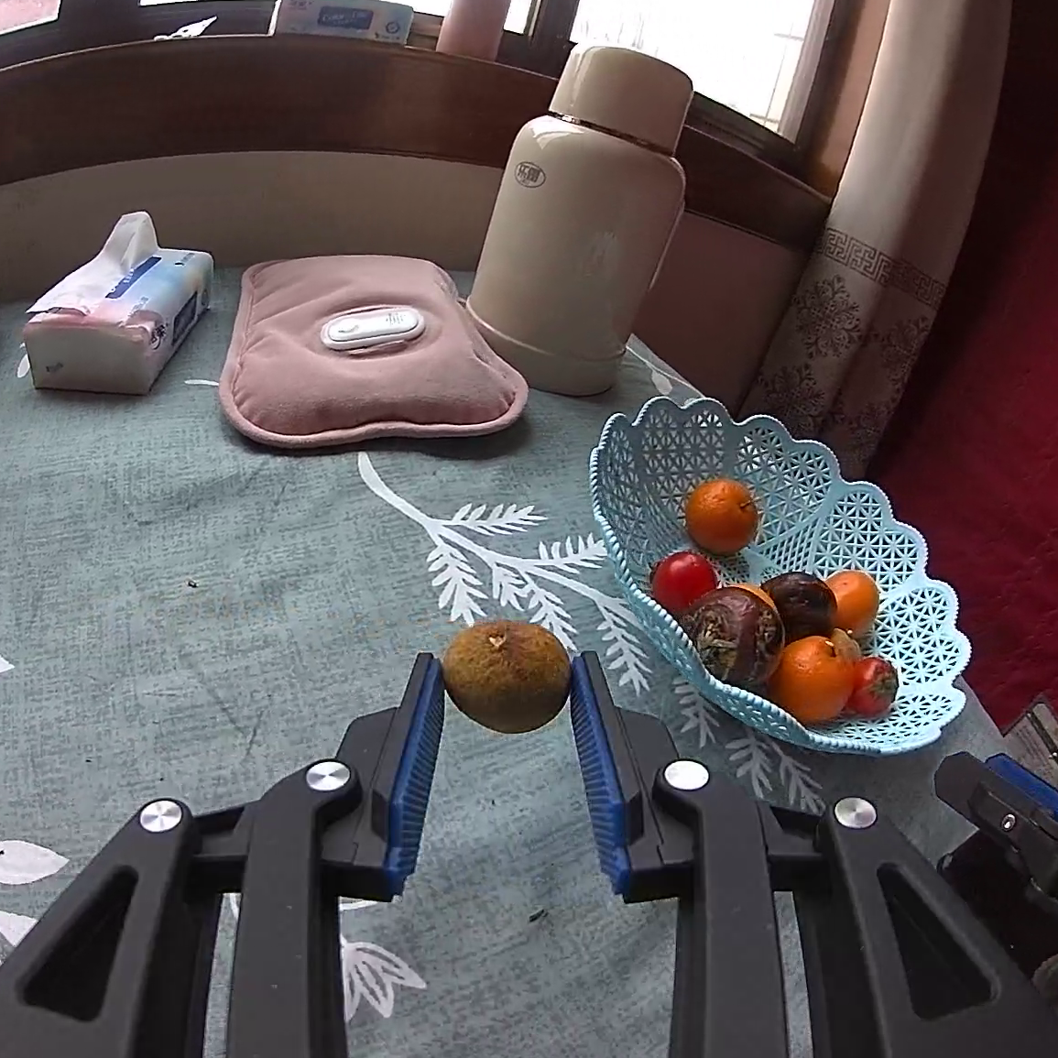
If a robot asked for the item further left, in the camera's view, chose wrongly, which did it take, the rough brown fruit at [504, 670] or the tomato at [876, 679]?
The tomato.
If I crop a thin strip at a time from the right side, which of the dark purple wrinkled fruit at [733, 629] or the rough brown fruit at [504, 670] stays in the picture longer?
The rough brown fruit.
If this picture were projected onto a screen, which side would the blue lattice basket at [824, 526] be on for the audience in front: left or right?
Right.
